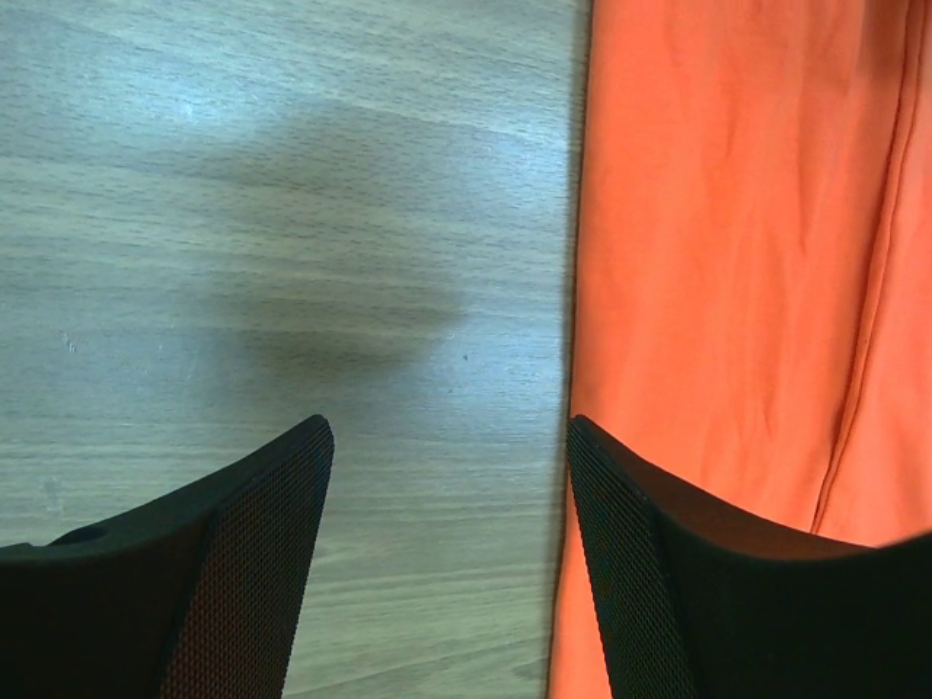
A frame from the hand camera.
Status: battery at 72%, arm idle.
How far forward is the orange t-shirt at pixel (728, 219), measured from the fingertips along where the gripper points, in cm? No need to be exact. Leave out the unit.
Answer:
9
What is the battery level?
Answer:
72%
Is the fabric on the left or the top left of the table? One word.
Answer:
Right
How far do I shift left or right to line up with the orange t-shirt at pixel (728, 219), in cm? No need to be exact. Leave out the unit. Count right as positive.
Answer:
10
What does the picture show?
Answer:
A gripper's two dark fingers are above a wood-grain surface with a piece of bright fabric lying on it.
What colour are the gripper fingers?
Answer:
Black
